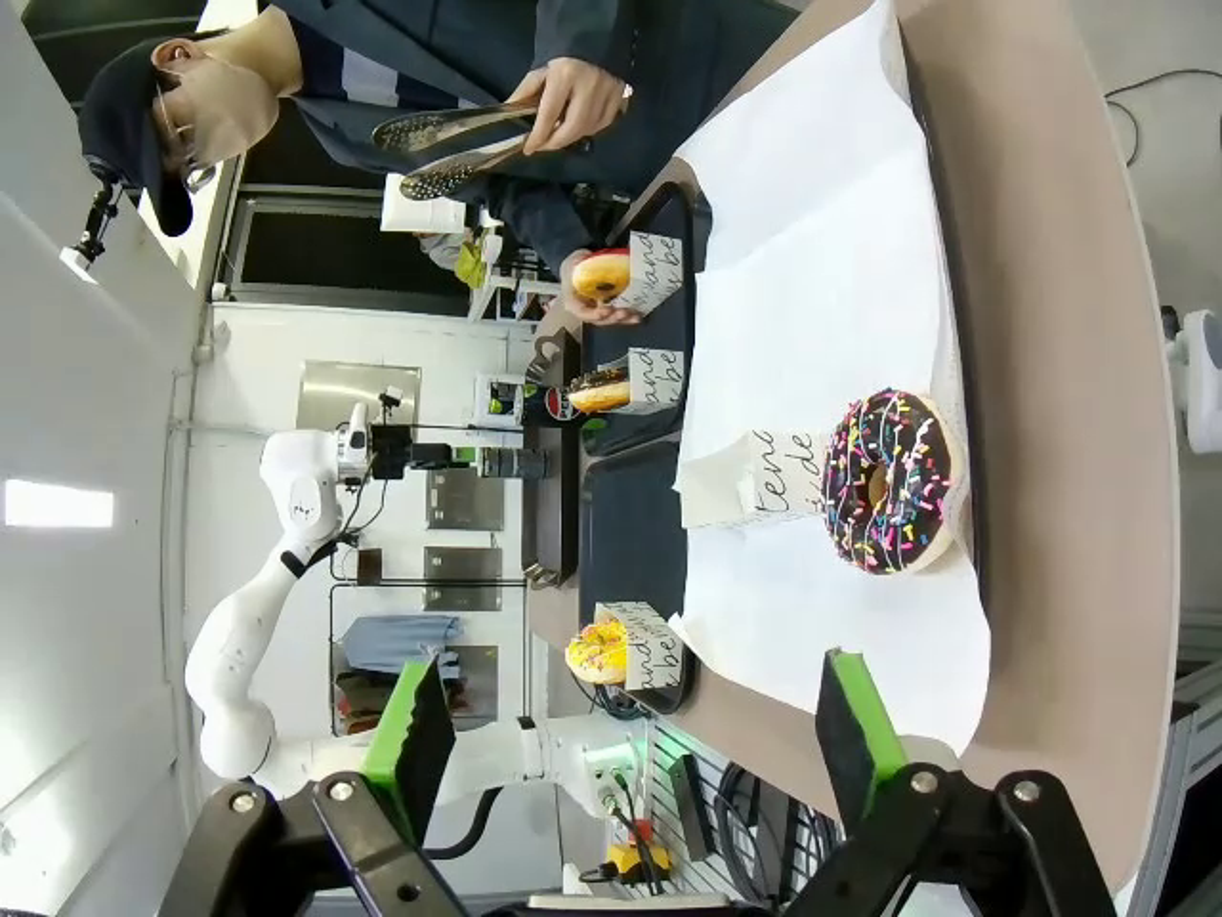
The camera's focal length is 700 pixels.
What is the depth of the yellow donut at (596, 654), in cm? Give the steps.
Actual size ≈ 5.6 cm
Edge pixels: (596, 623), (596, 682)
Size in the image = 682 − 623 = 59 px
Depth = focal length × actual size / size in the image = 700 × 5.6 / 59 = 66.4 cm
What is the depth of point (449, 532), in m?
4.064
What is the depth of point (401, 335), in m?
4.018
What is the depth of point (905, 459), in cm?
29.3
